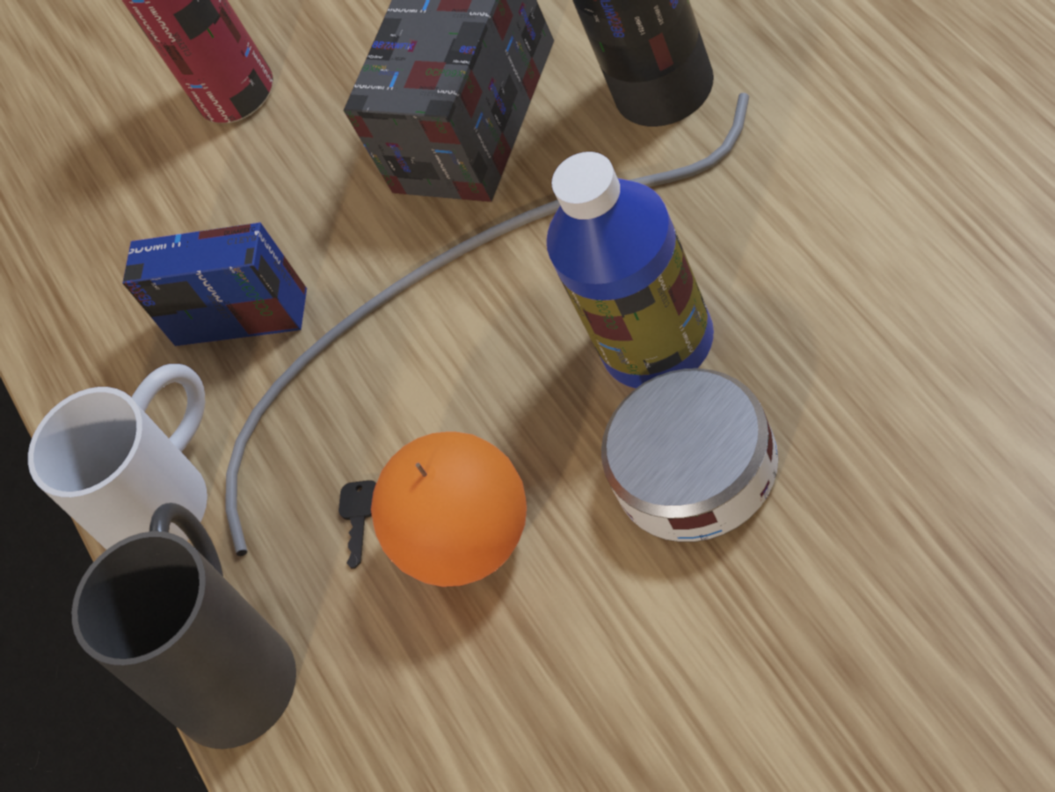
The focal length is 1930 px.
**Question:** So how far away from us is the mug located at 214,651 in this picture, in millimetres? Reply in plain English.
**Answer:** About 918 millimeters.

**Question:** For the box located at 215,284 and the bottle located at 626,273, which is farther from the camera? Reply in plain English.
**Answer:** The box lies farther out.

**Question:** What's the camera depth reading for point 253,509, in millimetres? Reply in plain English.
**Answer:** Somewhere near 1056 millimeters.

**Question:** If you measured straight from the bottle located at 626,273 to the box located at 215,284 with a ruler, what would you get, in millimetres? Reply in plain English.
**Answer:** ~264 millimeters

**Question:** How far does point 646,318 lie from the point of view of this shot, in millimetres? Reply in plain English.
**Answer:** I'd estimate 963 millimeters.

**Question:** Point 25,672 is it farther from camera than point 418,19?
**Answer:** yep

